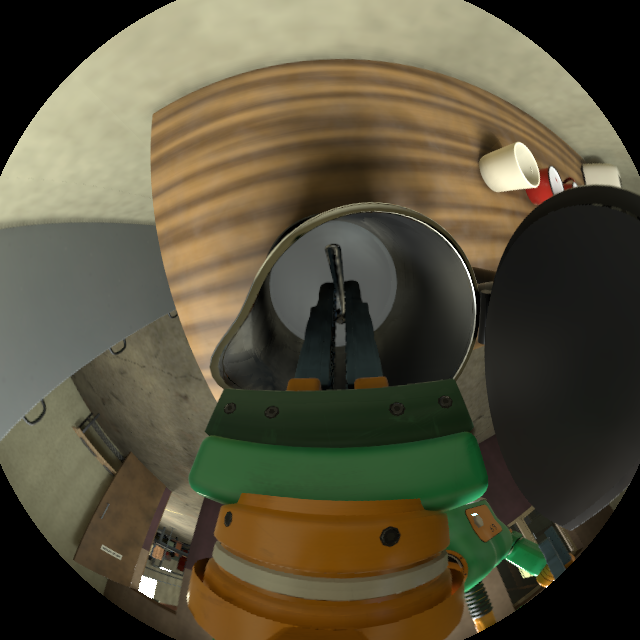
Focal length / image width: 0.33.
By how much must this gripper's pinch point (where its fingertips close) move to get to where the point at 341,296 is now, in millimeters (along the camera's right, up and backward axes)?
(1, -4, 0)

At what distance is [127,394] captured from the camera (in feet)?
4.589

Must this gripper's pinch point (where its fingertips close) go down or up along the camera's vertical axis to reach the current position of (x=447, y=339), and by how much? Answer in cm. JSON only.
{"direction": "down", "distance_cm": 3.6}

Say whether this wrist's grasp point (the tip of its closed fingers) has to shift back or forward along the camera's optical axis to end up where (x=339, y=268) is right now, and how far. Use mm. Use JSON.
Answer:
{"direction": "back", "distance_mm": 29}

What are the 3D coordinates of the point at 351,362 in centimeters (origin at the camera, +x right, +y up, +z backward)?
(1.3, -1.8, -8.7)

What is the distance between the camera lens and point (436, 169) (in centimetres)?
24.1

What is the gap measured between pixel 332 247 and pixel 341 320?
0.438 feet

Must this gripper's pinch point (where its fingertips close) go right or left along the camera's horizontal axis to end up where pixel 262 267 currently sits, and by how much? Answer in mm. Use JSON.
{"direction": "left", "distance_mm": 38}

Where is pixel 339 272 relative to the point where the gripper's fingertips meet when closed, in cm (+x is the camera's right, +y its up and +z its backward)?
(-0.3, 0.9, 2.6)

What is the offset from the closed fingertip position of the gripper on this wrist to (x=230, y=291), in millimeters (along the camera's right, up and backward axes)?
(-146, 18, -121)

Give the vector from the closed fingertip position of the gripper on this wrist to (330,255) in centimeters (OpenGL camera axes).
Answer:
(-1.0, 1.6, 4.3)

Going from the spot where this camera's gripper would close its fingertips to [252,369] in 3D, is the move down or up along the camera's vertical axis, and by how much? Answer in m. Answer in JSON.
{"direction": "down", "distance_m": 0.050}

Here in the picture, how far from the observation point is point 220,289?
285 mm

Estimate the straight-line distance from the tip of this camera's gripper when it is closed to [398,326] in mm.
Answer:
82

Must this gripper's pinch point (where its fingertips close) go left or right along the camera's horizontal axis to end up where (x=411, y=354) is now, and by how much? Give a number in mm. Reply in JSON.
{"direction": "right", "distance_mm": 58}

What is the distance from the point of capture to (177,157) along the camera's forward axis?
209 millimetres

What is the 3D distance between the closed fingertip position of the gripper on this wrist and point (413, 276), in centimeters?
7.2

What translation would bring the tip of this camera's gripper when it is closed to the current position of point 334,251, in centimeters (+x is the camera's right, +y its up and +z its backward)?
(-0.8, 1.7, 4.8)
